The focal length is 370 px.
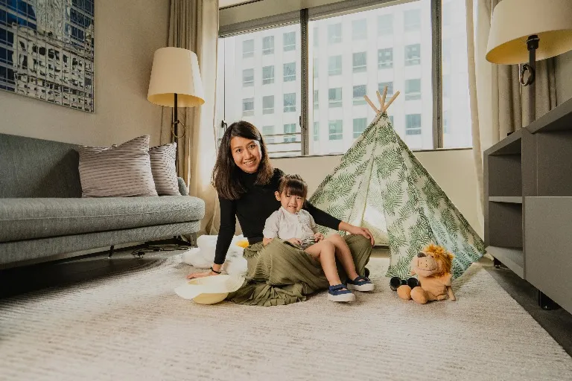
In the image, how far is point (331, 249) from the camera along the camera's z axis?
57.4 inches

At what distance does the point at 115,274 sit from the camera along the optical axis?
1.93m

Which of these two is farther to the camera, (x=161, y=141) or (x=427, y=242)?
(x=161, y=141)

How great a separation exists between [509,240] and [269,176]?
4.65ft

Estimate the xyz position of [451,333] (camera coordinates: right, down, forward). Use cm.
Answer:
(50, 43, 109)

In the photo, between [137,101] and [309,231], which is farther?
[137,101]

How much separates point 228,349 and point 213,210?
8.12 feet

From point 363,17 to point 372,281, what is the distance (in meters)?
2.65

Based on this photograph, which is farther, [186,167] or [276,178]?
[186,167]

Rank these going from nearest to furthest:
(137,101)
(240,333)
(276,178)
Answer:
1. (240,333)
2. (276,178)
3. (137,101)

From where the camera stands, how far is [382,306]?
4.49 ft

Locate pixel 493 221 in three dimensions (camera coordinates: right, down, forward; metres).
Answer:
(1.18, 0.18, 2.08)

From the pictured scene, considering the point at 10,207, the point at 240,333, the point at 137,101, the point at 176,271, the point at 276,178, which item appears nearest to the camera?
the point at 240,333

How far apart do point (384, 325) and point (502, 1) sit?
1.82m

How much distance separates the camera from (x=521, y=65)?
232cm

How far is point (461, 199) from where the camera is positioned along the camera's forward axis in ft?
9.02

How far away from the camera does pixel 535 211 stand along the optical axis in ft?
3.86

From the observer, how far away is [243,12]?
364cm

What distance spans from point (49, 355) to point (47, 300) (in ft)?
2.01

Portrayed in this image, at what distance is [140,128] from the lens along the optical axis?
10.6 feet

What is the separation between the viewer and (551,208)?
104 cm

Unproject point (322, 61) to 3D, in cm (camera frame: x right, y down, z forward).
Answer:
(35, -123, 349)

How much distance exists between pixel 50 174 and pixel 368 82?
262cm
